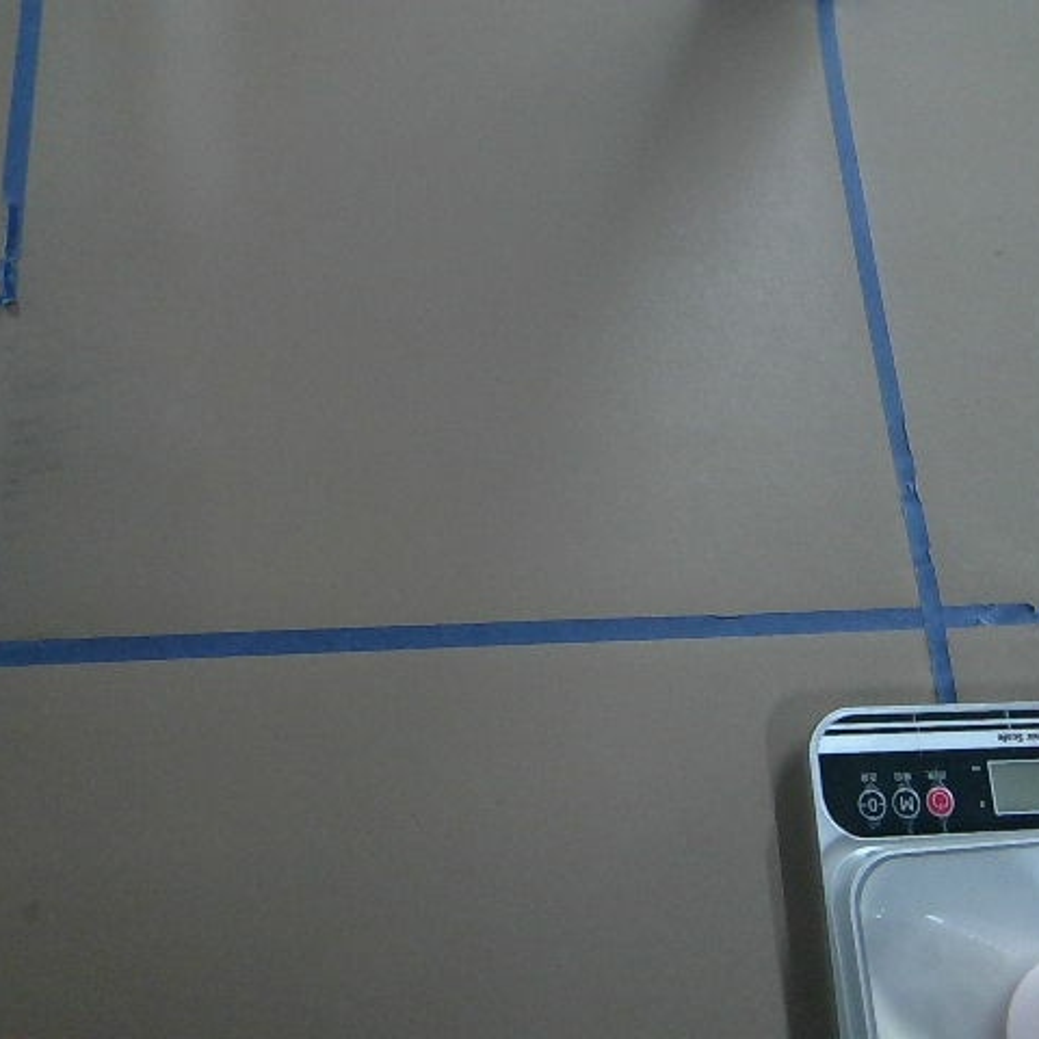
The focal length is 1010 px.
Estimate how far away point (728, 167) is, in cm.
50.4
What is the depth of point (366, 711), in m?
0.41
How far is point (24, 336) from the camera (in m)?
0.43
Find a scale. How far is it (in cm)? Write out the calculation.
Position in the image: (988, 838)
Edge pixels: (990, 706), (1019, 979)
Apparent span = sqrt((1019 - 990)^2 + (979 - 706)^2) = 275 px
Real span ≈ 10.6 cm
Distance from the camera = focal length * real span / apparent span = 1010 * 10.6 / 275 = 38.9 cm
